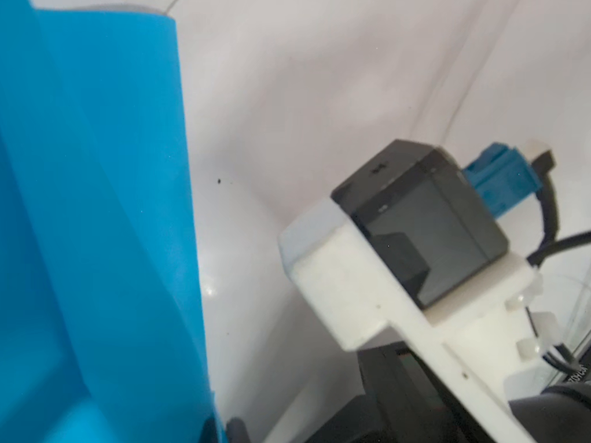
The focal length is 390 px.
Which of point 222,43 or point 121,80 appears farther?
point 222,43

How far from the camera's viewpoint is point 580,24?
28.3 centimetres

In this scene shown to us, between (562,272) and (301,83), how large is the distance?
28.3cm

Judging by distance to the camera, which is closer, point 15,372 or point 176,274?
point 15,372

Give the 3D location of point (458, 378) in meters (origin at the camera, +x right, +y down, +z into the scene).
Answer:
(0.037, 0.035, 0.102)

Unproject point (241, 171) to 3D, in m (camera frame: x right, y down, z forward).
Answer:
(-0.019, -0.016, 0.127)

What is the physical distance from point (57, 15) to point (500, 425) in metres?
0.142

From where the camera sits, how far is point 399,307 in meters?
0.098

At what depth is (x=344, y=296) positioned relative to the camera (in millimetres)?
96

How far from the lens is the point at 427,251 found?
0.097m

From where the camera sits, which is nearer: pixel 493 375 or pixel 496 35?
pixel 493 375

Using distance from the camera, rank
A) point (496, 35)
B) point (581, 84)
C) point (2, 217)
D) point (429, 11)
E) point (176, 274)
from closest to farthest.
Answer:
point (2, 217), point (176, 274), point (429, 11), point (496, 35), point (581, 84)

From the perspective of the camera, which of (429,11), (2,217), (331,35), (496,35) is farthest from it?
(496,35)

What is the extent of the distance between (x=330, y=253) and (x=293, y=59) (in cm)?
7.2

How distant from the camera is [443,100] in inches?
7.72

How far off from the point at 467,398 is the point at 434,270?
31 millimetres

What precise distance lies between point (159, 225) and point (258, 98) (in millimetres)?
51

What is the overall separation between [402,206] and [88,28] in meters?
0.085

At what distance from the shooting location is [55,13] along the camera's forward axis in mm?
83

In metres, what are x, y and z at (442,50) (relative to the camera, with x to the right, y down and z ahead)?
(0.064, -0.072, 0.190)

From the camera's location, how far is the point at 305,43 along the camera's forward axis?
0.137 metres

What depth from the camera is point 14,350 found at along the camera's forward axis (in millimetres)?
89

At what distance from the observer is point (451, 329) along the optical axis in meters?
0.099
